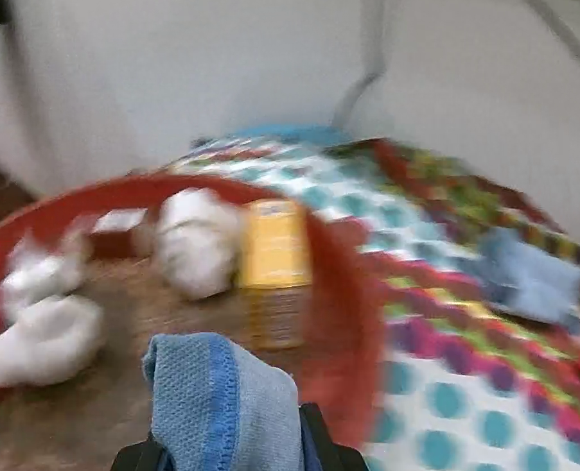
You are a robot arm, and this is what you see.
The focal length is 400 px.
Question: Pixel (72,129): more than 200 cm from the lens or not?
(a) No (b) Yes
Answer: a

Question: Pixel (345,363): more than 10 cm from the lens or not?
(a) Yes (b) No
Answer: a

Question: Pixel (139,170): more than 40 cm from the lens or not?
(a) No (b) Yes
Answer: b

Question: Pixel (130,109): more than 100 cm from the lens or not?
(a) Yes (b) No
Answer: b

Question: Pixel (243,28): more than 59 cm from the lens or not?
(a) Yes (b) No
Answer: b

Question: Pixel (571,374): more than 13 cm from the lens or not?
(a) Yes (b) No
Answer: a

